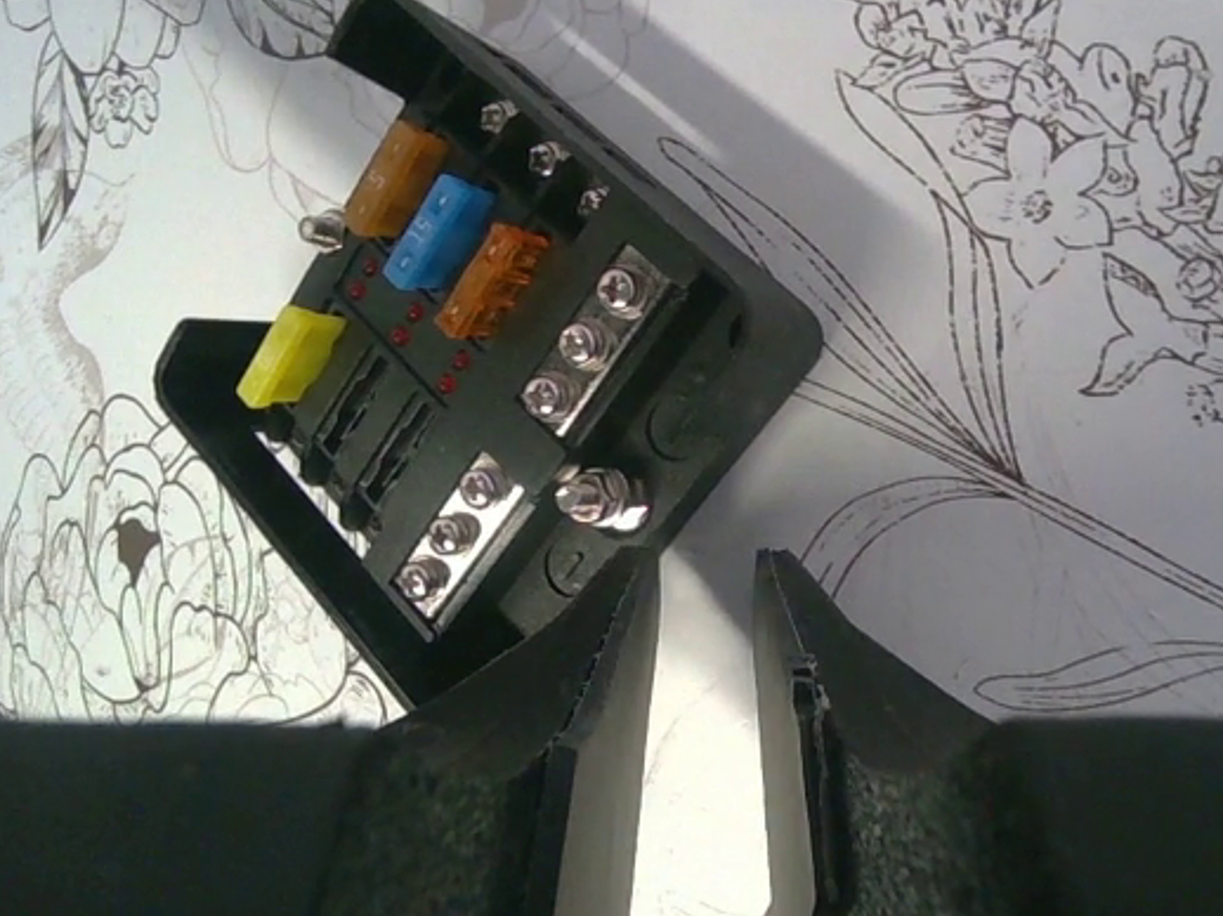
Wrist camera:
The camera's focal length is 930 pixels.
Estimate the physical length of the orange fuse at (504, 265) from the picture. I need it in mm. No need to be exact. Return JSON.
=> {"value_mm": 19}
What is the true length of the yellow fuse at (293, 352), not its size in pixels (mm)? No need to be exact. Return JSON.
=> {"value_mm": 19}
